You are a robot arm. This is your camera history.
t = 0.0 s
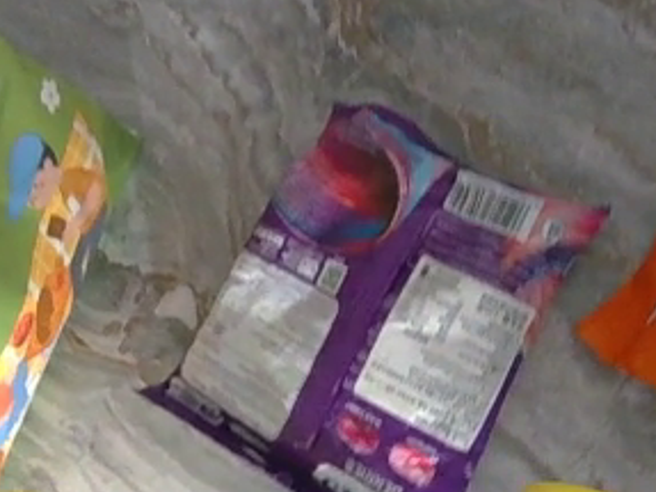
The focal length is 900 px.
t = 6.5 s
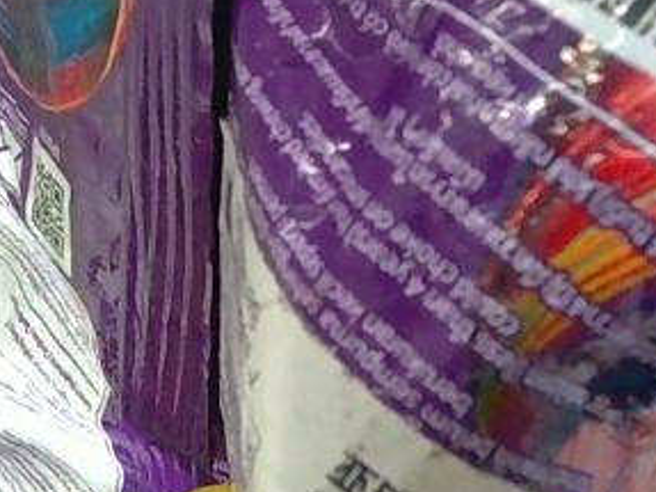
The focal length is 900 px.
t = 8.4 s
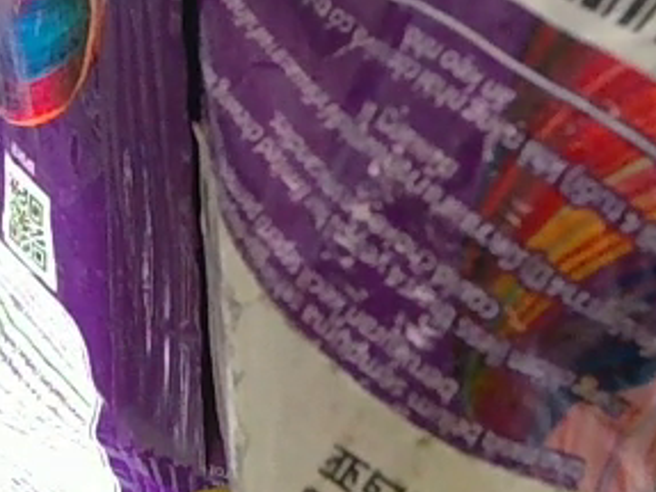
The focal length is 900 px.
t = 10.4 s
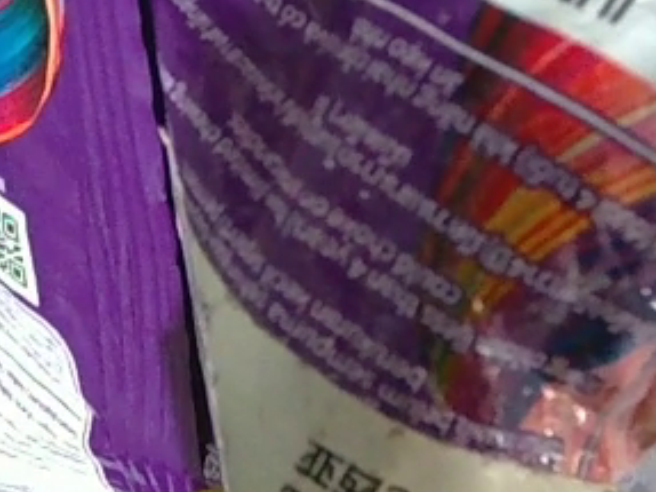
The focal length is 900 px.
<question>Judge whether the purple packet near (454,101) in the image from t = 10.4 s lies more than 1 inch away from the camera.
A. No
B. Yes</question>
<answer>B</answer>
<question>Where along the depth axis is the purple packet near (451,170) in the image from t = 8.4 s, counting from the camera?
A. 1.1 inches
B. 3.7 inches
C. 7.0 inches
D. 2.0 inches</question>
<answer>D</answer>
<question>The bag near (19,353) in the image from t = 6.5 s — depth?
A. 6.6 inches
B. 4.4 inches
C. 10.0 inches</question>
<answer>B</answer>
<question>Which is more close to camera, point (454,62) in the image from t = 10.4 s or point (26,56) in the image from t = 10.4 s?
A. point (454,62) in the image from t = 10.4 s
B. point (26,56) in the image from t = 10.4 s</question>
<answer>A</answer>
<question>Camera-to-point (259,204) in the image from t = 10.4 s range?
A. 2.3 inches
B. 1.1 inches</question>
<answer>A</answer>
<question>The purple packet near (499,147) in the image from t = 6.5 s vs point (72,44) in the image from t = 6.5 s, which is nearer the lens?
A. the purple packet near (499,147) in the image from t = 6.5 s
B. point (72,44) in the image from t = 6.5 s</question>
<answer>A</answer>
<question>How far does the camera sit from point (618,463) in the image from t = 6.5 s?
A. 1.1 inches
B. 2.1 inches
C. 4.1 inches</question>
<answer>B</answer>
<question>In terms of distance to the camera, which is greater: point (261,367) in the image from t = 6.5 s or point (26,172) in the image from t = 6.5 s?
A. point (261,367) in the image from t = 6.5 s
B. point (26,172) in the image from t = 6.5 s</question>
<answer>B</answer>
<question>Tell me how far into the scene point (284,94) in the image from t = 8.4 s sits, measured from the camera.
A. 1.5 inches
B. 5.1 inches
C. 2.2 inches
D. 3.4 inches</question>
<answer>C</answer>
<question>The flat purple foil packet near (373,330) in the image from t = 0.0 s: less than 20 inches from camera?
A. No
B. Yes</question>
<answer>B</answer>
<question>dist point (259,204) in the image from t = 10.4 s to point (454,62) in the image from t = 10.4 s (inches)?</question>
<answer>0.6 inches</answer>
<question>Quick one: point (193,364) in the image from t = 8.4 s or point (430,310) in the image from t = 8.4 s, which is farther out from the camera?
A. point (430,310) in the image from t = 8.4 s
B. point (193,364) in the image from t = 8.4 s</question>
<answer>B</answer>
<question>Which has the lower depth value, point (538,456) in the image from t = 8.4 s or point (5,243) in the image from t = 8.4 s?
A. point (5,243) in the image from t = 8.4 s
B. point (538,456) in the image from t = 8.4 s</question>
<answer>B</answer>
